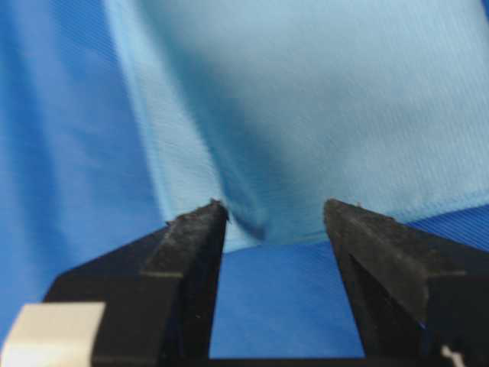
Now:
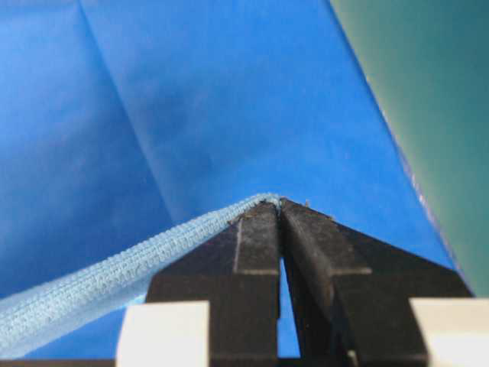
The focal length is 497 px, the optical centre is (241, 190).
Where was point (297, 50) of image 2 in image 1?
out of view
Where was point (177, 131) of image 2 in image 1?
out of view
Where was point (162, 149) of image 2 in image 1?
out of view
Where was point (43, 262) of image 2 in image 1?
out of view
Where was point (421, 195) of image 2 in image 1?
out of view
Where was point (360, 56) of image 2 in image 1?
out of view
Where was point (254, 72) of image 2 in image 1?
out of view
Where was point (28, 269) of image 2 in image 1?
out of view
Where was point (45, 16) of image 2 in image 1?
out of view
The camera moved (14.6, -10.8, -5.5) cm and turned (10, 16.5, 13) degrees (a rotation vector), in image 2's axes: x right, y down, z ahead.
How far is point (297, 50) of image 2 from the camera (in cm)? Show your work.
In image 1: out of view, so can't triangulate
Depth ≈ 35.9 cm
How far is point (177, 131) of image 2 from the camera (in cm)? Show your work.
In image 1: out of view, so can't triangulate
Depth ≈ 32.6 cm
